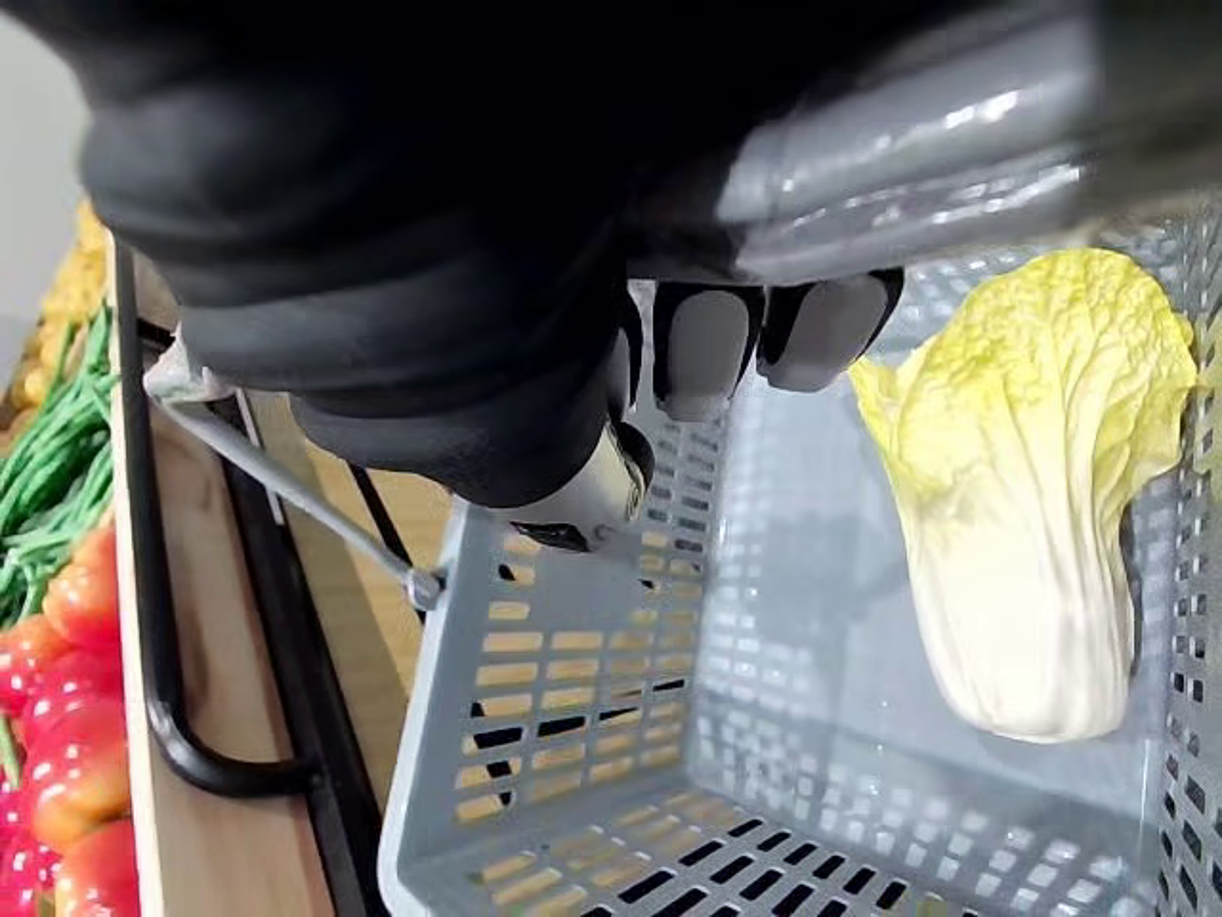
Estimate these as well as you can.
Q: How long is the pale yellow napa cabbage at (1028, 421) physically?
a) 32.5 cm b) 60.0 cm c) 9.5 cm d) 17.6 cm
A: d
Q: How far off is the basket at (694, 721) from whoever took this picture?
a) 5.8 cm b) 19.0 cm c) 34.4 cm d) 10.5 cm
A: c
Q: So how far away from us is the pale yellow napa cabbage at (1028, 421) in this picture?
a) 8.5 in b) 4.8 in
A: a
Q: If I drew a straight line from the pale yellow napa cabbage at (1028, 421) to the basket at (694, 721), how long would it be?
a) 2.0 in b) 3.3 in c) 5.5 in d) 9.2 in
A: d
